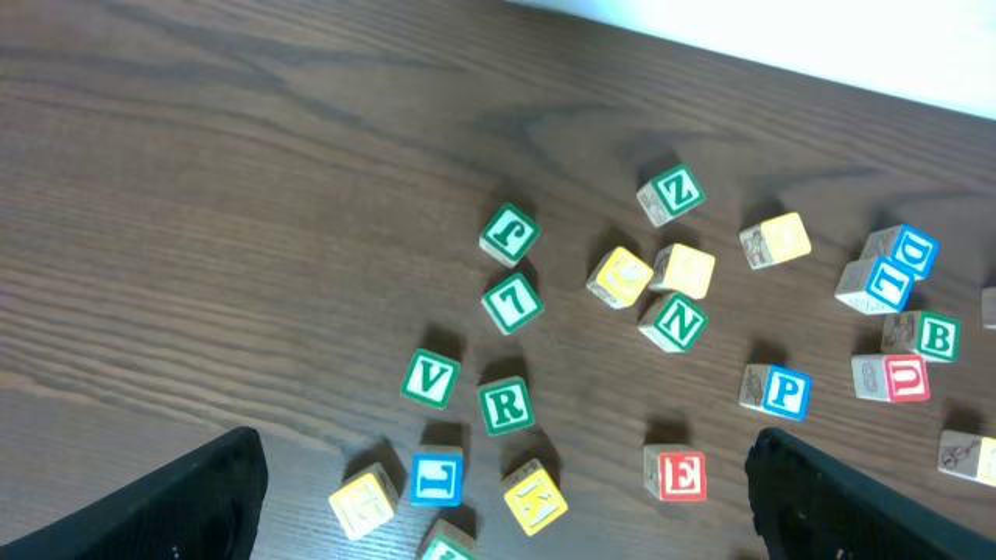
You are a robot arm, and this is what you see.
- Can you estimate how wide the red-edged block seen at <908, 381> actually is in inches? Reply in plain English.
- Just about 1.1 inches.
- Please tell me the depth of the red-edged block seen at <908, 381> as seen from the camera. Report lengths in inches. Reply in plain English.
- Looks like 13.4 inches.
